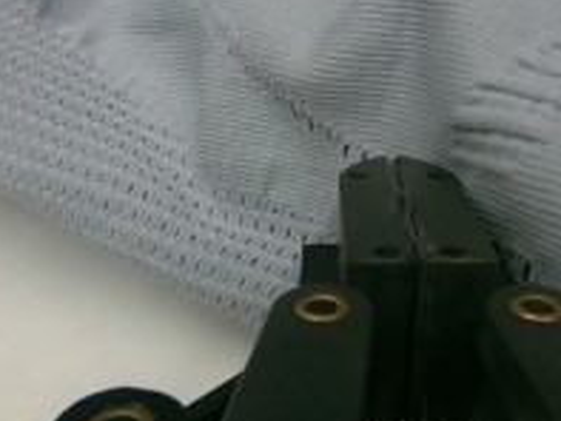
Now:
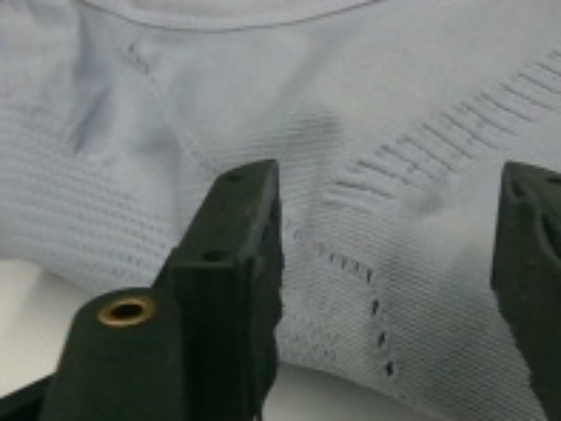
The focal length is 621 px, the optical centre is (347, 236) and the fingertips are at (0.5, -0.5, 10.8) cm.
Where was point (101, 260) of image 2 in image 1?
[84, 186]
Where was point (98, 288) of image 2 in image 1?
[80, 229]
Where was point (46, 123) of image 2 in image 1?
out of view
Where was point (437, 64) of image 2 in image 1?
out of view
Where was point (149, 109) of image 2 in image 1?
out of view
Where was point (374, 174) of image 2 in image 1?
[511, 101]
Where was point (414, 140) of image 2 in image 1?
out of view
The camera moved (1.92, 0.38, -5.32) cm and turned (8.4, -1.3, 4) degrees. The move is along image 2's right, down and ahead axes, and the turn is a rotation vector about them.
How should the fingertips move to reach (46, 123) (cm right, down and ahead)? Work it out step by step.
Match in image 1: out of view, so can't triangulate
Depth by eye ≈ 18.9 cm
Right of the camera = (x − centre x) × depth / focal length = (46 − 347) × 18.9 / 621 = -9.2 cm
Down from the camera = (y − centre y) × depth / focal length = (123 − 236) × 18.9 / 621 = -3.4 cm
Offset = (right, down, depth) − fingertips = (-9.2, -3.4, 18.9) − (0.5, -0.5, 10.8) = (-9.7, -2.9, 8.1) cm
Between the fingers? no
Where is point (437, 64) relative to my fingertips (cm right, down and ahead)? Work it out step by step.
Match in image 1: out of view, so can't triangulate
Depth by eye ≈ 15.8 cm
Right of the camera = (x − centre x) × depth / focal length = (437 − 347) × 15.8 / 621 = 2.3 cm
Down from the camera = (y − centre y) × depth / focal length = (64 − 236) × 15.8 / 621 = -4.4 cm
Offset = (right, down, depth) − fingertips = (2.3, -4.4, 15.8) − (0.5, -0.5, 10.8) = (1.8, -3.9, 5.0) cm
Between the fingers? no
